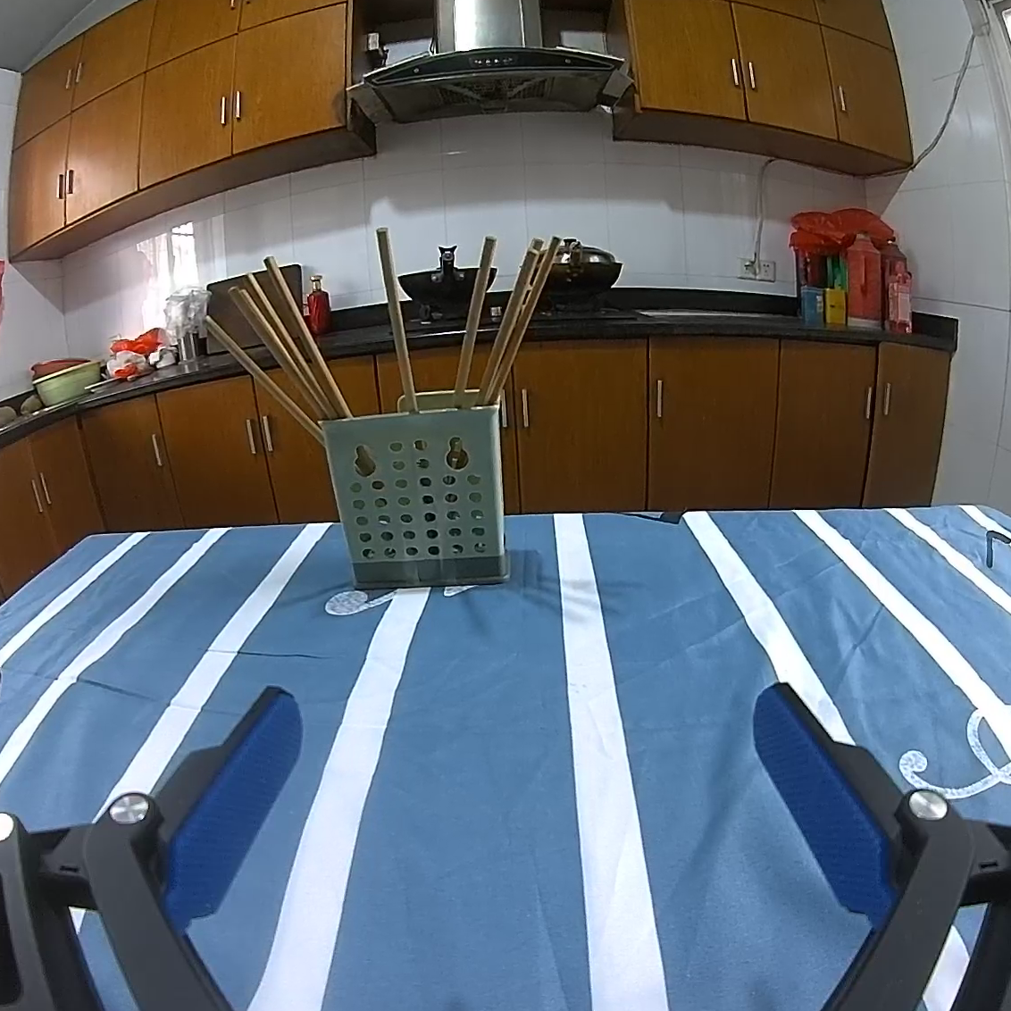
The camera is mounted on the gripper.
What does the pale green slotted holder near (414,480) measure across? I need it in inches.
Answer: 5.1
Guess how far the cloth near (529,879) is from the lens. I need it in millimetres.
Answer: 202
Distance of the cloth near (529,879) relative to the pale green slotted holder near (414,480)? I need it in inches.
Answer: 11.2
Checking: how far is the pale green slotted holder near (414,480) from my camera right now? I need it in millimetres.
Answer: 399
